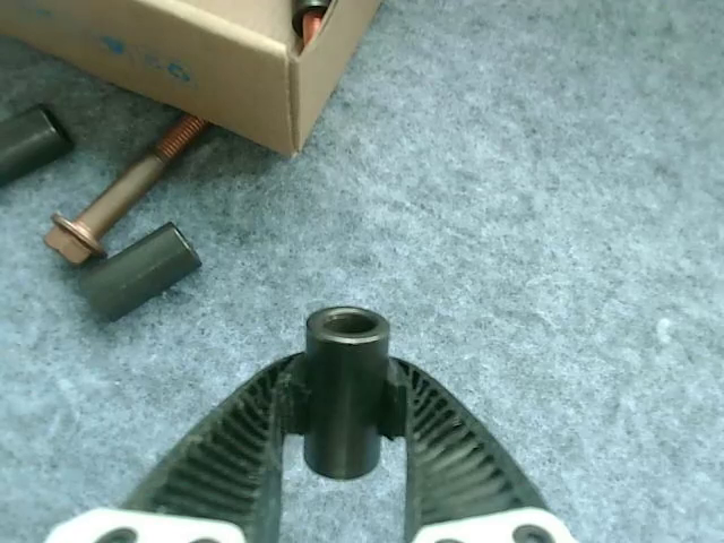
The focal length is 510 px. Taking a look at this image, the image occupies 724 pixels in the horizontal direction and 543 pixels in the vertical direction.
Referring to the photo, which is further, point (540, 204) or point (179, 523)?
point (540, 204)

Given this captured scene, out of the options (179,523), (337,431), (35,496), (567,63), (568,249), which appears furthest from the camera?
(567,63)

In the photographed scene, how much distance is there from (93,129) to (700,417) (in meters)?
0.240

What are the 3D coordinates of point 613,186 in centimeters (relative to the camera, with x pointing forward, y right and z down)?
(19.9, 9.3, -3.3)

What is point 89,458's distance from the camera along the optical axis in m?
0.158

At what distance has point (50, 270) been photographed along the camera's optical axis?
0.173 metres

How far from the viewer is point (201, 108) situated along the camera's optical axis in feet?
0.579

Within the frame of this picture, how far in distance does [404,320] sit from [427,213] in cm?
4.2

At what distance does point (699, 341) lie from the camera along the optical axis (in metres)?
0.185

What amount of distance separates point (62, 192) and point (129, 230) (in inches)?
1.09

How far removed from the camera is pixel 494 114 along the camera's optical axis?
0.666ft

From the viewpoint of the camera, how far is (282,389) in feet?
0.353

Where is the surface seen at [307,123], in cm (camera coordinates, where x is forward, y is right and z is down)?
(17.5, -2.3, -5.1)

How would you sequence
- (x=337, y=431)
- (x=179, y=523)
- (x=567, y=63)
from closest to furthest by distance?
(x=179, y=523)
(x=337, y=431)
(x=567, y=63)

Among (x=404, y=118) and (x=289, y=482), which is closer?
(x=289, y=482)

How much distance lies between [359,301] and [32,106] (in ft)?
0.423

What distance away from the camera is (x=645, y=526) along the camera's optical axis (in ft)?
0.548

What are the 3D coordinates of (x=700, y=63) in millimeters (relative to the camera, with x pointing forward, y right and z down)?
(218, 140, -89)

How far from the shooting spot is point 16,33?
7.15 inches

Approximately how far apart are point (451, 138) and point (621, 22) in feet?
0.320

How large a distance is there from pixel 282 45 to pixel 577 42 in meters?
0.141

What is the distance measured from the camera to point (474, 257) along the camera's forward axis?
0.186 m
